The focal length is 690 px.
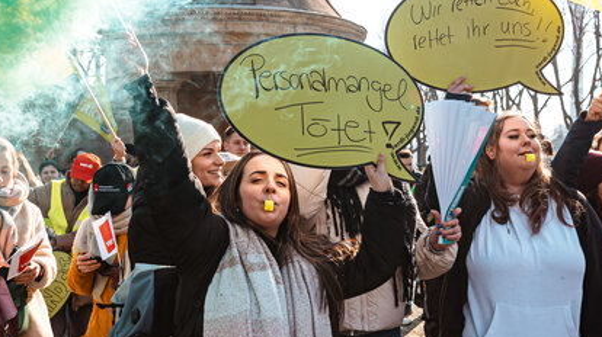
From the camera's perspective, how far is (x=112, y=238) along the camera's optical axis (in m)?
3.65

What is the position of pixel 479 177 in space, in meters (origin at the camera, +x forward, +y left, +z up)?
(3.13, -0.82, -0.04)

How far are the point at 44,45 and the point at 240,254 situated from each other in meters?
0.99

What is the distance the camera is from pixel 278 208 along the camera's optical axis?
253 centimetres

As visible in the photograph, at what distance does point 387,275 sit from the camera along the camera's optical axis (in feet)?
8.49

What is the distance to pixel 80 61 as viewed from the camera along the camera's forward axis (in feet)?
8.86

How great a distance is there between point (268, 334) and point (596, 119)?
183 centimetres

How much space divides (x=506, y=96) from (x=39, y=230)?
25.0 metres

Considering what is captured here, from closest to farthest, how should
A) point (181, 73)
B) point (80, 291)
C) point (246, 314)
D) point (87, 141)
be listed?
point (246, 314)
point (80, 291)
point (181, 73)
point (87, 141)

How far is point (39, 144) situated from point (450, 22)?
9.55m

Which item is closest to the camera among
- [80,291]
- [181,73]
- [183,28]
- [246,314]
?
[246,314]

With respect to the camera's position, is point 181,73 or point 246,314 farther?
point 181,73

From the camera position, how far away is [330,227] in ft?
10.8

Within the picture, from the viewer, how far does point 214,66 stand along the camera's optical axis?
10666 mm

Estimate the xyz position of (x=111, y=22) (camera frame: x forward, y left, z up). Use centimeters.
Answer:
(235, 63, 49)

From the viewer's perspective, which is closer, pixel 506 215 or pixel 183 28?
pixel 506 215

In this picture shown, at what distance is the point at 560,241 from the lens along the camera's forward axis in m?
2.89

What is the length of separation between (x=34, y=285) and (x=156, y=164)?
200 centimetres

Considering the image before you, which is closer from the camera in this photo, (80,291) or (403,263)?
(403,263)

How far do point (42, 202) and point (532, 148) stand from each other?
4192 mm

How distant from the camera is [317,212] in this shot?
3.29m

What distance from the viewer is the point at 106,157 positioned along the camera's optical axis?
14.6 meters

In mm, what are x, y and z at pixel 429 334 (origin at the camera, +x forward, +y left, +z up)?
(3224, -606, -780)
